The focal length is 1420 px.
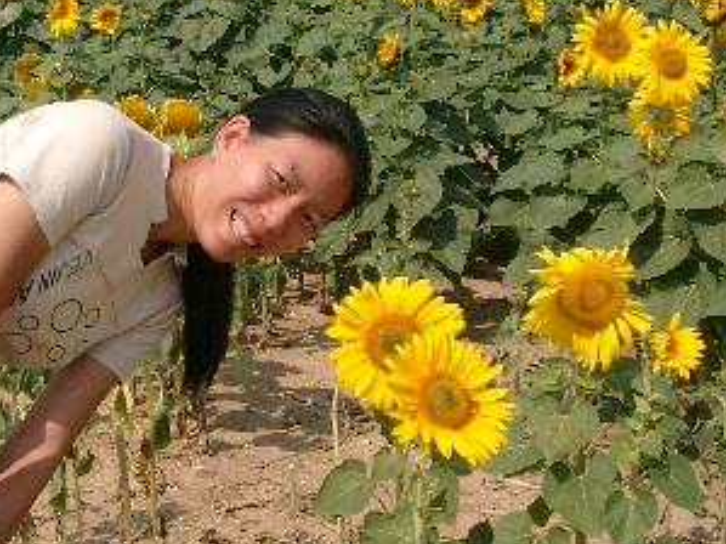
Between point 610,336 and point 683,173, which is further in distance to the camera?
point 683,173

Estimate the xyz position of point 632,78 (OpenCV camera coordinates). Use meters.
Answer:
(0.98, -0.71, 5.32)

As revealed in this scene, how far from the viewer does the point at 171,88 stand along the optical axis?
20.8 ft

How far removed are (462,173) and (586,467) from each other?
3.73 m

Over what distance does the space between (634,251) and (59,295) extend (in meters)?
2.86

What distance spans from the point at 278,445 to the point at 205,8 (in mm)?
3242

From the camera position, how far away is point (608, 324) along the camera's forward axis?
2.54 metres

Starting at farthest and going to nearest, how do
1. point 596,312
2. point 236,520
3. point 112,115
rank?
point 236,520 → point 596,312 → point 112,115

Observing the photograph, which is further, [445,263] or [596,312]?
[445,263]

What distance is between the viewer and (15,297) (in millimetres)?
2088

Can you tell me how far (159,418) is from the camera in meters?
3.04

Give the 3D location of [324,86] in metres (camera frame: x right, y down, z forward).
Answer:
(-0.17, -0.82, 6.25)

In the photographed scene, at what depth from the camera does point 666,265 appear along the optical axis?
445cm

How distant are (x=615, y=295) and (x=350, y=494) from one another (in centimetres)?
65

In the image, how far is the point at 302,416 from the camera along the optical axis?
500 cm

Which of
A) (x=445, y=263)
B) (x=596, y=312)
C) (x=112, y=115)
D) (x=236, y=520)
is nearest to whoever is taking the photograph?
(x=112, y=115)

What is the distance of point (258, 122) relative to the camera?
2135mm

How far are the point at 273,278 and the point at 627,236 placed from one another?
1606 mm

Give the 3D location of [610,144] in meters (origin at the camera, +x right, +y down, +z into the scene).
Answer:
(0.86, -0.45, 5.09)

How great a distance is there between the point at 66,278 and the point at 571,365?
1.04 metres

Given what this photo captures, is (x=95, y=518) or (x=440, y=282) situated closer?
(x=95, y=518)

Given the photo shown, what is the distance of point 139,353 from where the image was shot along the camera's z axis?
2291mm

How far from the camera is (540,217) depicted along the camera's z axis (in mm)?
5529
